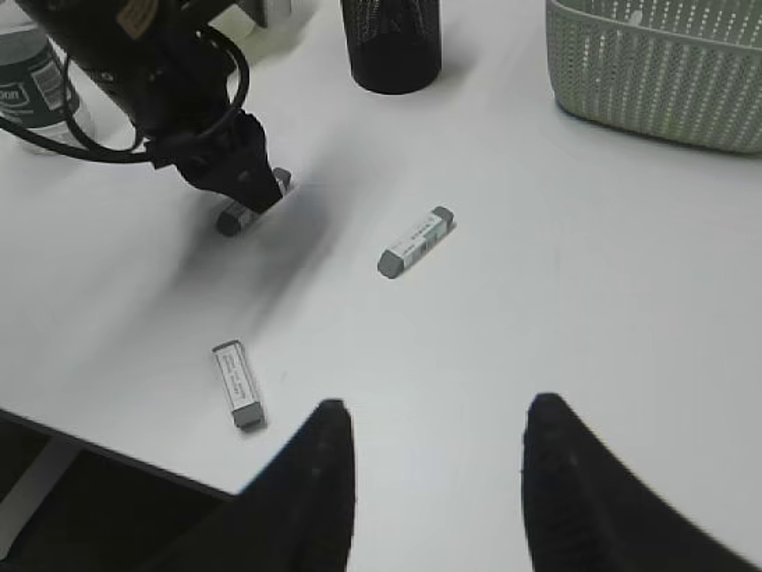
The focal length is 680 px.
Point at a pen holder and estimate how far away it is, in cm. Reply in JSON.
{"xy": [394, 42], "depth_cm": 52.4}
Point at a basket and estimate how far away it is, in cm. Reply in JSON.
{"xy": [697, 69], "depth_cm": 45.6}
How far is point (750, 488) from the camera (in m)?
0.347
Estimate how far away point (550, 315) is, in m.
0.414
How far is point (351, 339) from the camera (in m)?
0.405
